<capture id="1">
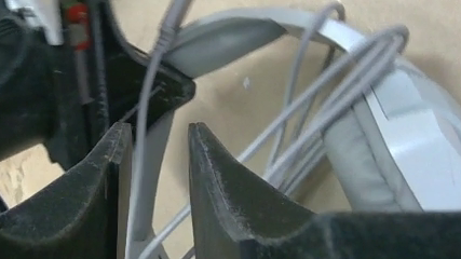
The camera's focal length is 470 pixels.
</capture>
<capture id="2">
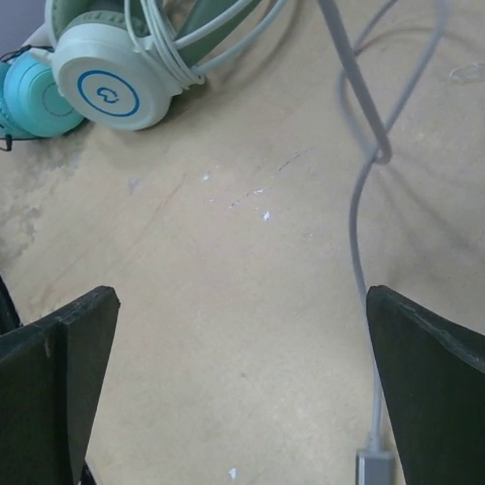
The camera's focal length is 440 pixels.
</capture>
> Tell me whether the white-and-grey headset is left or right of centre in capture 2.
Left.
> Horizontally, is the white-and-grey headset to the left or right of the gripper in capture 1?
Right.
